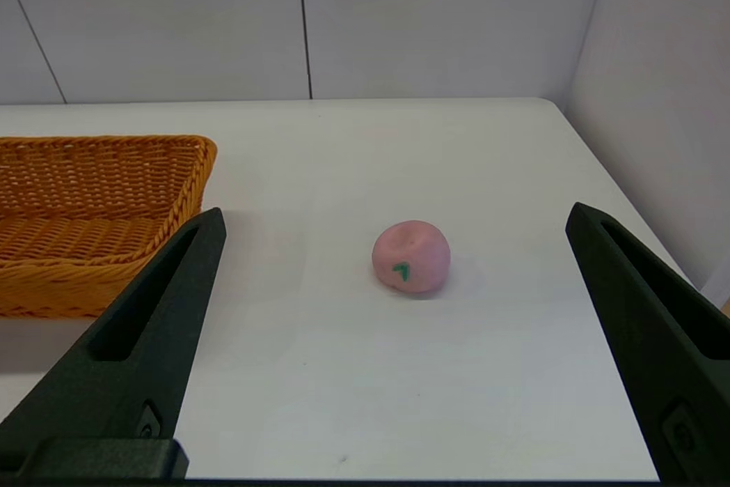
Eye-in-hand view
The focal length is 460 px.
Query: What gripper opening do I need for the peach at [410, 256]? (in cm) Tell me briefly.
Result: Around 6.3 cm, I'd say.
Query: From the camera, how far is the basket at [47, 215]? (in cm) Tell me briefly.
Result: 46.2 cm from the camera.
